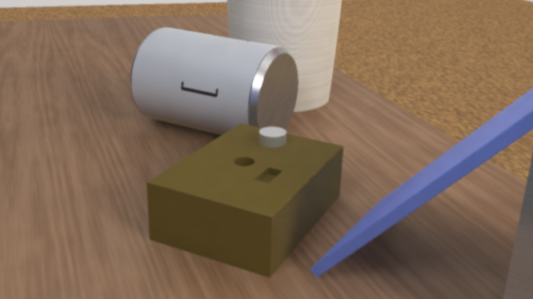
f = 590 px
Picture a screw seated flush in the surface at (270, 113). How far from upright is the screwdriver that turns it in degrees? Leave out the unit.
90
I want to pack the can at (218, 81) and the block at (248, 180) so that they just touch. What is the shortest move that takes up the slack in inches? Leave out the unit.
0.7
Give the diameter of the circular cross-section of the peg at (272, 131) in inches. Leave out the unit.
0.7
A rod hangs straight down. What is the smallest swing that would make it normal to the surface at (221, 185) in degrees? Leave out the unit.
0
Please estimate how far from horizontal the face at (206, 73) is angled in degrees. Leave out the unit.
59
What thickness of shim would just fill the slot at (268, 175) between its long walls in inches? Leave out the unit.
0.3
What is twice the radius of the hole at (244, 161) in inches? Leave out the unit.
0.5
